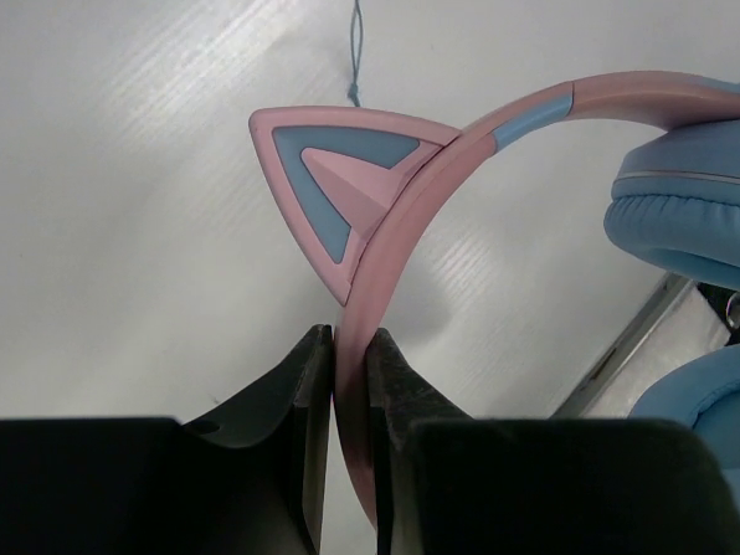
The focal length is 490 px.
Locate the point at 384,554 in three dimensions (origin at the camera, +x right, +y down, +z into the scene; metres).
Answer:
(0.002, 0.044, 0.077)

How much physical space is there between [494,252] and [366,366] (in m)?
0.218

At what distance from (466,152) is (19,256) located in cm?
23.3

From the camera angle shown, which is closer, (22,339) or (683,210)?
(683,210)

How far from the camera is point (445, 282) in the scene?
0.310 m

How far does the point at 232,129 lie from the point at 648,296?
1.027 ft

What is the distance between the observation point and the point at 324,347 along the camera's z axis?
0.404 ft

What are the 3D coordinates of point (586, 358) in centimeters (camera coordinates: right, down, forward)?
(15.6, 5.8, 34.9)

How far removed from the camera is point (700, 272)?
0.462 feet

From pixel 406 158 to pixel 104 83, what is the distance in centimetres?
19.9

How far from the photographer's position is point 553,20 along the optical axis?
0.313m

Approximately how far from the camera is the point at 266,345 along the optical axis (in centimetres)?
28.1

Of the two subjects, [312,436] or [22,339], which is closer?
[312,436]

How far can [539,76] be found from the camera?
12.37 inches

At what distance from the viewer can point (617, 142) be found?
0.337 meters

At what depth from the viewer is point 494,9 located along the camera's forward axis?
0.300m

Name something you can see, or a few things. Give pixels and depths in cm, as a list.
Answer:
- pink headband [396, 225]: 12.4 cm
- blue ear cups [694, 214]: 12.7 cm

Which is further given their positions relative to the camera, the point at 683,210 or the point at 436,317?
the point at 436,317
